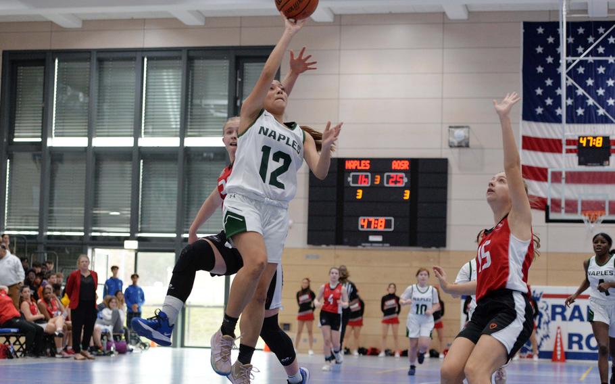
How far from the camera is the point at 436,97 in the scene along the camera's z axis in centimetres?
2230

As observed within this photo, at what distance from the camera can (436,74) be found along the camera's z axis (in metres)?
22.3

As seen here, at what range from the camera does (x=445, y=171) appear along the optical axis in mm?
21219

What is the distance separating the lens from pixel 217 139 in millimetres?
23656

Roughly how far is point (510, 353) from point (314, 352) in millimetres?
17325

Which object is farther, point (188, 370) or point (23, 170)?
point (23, 170)

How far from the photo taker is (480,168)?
71.5 feet

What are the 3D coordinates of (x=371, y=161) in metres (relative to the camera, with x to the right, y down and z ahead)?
(1.68, -0.79, 21.33)

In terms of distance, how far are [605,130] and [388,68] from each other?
6.00m

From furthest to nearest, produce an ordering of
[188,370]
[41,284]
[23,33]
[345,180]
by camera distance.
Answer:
[23,33], [345,180], [41,284], [188,370]

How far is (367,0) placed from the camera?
66.3ft

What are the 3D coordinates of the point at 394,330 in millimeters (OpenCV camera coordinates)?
(2290, 3662, 21438)

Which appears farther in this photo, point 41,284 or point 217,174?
point 217,174

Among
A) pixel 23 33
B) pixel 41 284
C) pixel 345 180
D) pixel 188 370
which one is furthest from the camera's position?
pixel 23 33

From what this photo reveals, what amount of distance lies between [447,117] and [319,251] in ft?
16.6

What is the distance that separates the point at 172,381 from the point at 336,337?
6.60 metres

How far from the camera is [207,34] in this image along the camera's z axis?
2397 cm

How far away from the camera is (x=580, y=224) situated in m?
21.1

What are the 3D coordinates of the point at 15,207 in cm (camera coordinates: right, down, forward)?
(-888, 48, 2475)

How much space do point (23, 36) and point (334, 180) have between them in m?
11.1

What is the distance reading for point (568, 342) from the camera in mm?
20391

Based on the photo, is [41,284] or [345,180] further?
[345,180]

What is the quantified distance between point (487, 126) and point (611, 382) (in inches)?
481
